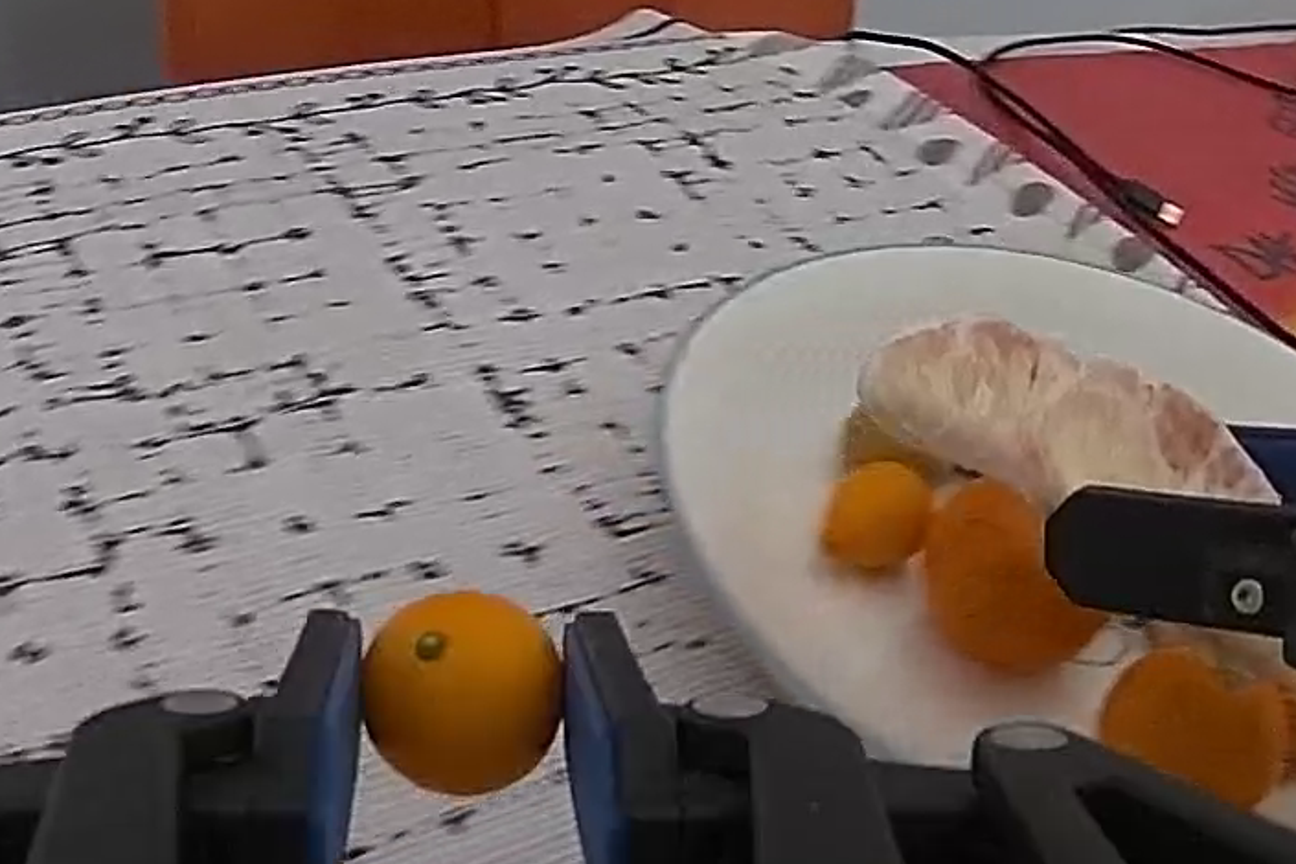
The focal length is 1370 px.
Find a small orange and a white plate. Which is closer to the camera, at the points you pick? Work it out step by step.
Small orange: pixel (458, 673), depth ≈ 14.3 cm
White plate: pixel (763, 375), depth ≈ 31.5 cm
Depths: 14.3 < 31.5
Closer to the camera: small orange
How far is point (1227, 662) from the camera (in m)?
0.226
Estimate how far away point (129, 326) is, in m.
0.361
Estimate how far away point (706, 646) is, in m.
0.278
